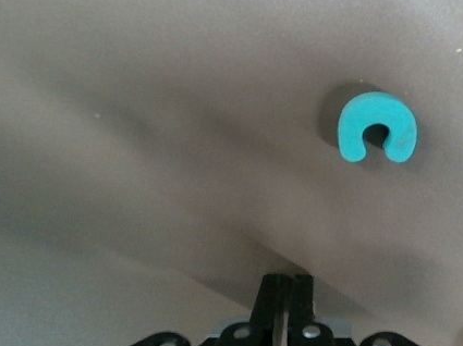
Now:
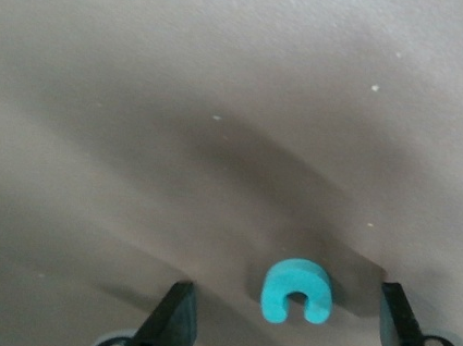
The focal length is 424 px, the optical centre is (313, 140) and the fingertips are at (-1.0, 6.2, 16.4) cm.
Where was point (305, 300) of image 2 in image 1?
[385, 138]
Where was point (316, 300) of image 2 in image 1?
[399, 133]
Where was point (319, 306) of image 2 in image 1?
[403, 140]
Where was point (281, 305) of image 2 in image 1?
[360, 140]
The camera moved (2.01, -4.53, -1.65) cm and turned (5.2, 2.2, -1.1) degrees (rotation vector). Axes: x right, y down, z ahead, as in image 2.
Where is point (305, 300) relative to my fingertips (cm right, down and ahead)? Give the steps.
In image 1: (385, 138)
Lens distortion: small
Corrected for the turn = (385, 138) rotated by (-5.2, -2.2, 1.1) degrees = (368, 178)
Parallax in y = 178 - 300 = -122 px
Pixels from centre = 178 - 140 = 38 px
Depth = (focal length · move down - pixels from centre · move ahead) / parallax = (424 · (-4.53) - 38 · (-1.65)) / (-122) = (-1920.72 - (-62.7)) / (-122) = -1858.02 / (-122) = 15.2 cm
Right of the camera = (x - centre x) · depth / focal length = (305 - 313) · 15.2 / 424 = -0.3 cm
Down from the camera = (y - centre y) · depth / focal length = (300 - 140) · 15.2 / 424 = 5.7 cm
Offset = (right, down, depth) - fingertips = (-0.3, 5.7, 15.2) - (-1.0, 6.2, 16.4) = (0.7, -0.5, -1.2) cm
Would closing now pinch that exact spot? yes
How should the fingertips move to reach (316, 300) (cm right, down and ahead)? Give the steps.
In image 1: (399, 133)
Lens distortion: small
Corrected for the turn = (399, 133) rotated by (-5.2, -2.2, 1.1) degrees = (382, 173)
Parallax in y = 173 - 300 = -127 px
Pixels from centre = 173 - 140 = 33 px
Depth = (focal length · move down - pixels from centre · move ahead) / parallax = (424 · (-4.53) - 33 · (-1.65)) / (-127) = (-1920.72 - (-54.45)) / (-127) = -1866.27 / (-127) = 14.7 cm
Right of the camera = (x - centre x) · depth / focal length = (316 - 313) · 14.7 / 424 = 0.1 cm
Down from the camera = (y - centre y) · depth / focal length = (300 - 140) · 14.7 / 424 = 5.5 cm
Offset = (right, down, depth) - fingertips = (0.1, 5.5, 14.7) - (-1.0, 6.2, 16.4) = (1.1, -0.7, -1.7) cm
Would closing now pinch that exact spot? yes
